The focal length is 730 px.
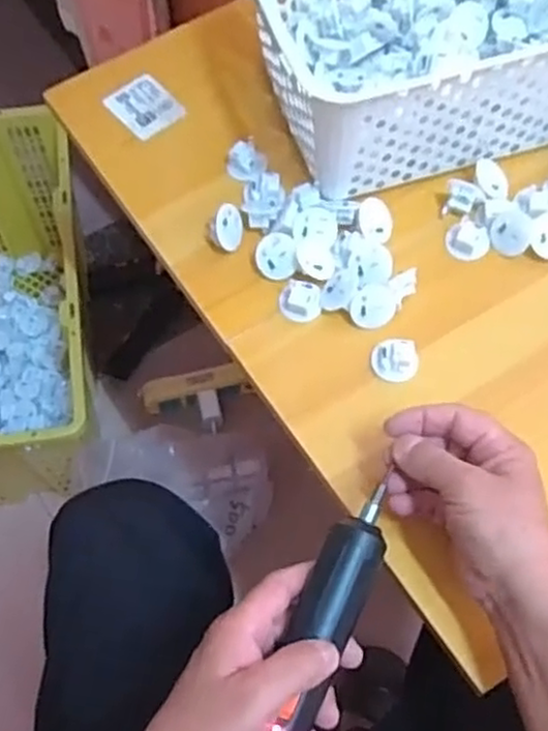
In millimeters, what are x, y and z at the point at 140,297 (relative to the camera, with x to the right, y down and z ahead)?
(-209, -96, 1173)

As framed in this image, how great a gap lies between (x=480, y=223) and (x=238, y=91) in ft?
0.810

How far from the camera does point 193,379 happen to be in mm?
1062

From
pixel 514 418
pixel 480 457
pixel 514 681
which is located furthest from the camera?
pixel 514 418

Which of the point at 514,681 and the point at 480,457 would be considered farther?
the point at 480,457

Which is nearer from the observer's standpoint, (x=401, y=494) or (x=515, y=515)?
(x=515, y=515)

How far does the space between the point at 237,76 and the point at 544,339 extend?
35.5 cm

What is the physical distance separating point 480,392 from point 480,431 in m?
0.087

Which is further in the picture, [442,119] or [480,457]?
[442,119]

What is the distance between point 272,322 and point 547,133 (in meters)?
0.265

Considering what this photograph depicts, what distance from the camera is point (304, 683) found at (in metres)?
0.364

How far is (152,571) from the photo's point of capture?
1.853ft

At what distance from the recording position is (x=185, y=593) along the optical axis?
584mm

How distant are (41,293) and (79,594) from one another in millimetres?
711

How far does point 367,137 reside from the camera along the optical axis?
546 mm

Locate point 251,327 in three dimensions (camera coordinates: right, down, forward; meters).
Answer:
(-0.016, -0.023, 0.551)

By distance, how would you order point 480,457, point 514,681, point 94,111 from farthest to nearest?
point 94,111, point 480,457, point 514,681

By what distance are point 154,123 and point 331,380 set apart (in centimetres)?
28.7

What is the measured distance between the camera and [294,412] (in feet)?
1.707

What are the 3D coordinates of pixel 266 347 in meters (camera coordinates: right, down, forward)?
(-0.006, -0.009, 0.544)

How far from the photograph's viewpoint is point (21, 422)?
37.30 inches

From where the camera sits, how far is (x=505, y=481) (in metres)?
0.401

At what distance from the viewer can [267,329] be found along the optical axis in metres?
0.551
